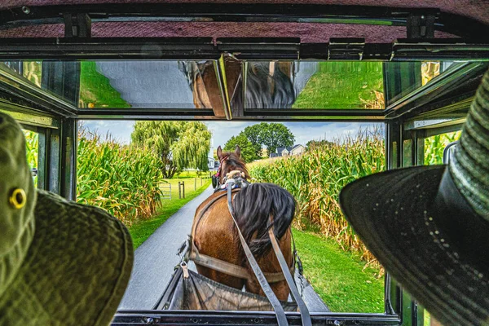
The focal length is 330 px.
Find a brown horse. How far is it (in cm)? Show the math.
Location: (250, 224)
Opposite edges: (237, 147), (255, 292)
Size in the image = √((255 − 237)² + (292 − 147)²) = 146 px
Actual size ≈ 110.0 cm
Depth = focal length × actual size ÷ size in the image = 330 × 110.0 ÷ 146 = 248.6 cm
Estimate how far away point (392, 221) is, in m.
1.059
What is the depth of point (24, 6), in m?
1.407
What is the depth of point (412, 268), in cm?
99.3
